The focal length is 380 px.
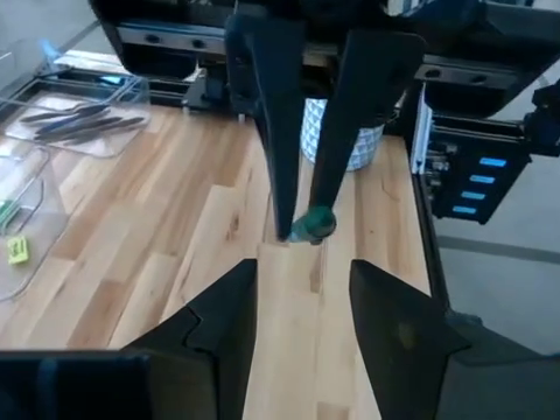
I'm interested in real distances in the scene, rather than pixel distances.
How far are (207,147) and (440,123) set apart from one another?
444mm

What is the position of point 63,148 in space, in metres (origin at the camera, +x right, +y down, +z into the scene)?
(-0.366, -0.103, 0.630)

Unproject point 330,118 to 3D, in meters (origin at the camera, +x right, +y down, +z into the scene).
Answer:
(0.020, -0.036, 0.150)

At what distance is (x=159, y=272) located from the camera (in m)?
0.473

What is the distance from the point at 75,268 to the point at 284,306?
0.870 feet

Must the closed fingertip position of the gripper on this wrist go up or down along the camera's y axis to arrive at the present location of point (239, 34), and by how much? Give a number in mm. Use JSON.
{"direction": "up", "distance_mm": 81}

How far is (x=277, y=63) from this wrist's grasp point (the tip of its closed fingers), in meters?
0.081

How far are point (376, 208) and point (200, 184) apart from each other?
0.275 metres

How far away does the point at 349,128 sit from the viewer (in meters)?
0.151

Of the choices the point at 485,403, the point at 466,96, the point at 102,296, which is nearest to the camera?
the point at 485,403

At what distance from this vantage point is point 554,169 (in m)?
2.214

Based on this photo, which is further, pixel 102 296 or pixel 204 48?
pixel 102 296

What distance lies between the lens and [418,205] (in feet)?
1.940

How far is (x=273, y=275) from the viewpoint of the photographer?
1.576 ft

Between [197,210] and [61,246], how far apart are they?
7.27 inches

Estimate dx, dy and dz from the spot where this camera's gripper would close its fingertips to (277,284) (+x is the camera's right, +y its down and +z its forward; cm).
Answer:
(-1.3, 7.3, 36.3)

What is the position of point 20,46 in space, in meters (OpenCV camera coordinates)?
(-0.477, -0.301, 0.683)

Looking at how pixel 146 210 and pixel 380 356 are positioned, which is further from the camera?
pixel 146 210

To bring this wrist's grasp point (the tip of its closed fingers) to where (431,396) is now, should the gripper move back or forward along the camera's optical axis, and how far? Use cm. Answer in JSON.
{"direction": "back", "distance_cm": 4.5}

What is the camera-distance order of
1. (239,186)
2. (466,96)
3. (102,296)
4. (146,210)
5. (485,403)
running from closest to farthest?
(485,403)
(466,96)
(102,296)
(146,210)
(239,186)

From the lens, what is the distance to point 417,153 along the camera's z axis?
65.4 centimetres

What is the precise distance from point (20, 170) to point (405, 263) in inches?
23.51

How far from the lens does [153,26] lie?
0.459ft

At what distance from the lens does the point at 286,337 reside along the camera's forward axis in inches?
16.68

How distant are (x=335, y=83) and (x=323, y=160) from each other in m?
0.035

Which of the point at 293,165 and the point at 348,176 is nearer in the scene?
the point at 293,165

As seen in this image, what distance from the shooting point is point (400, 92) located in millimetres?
138
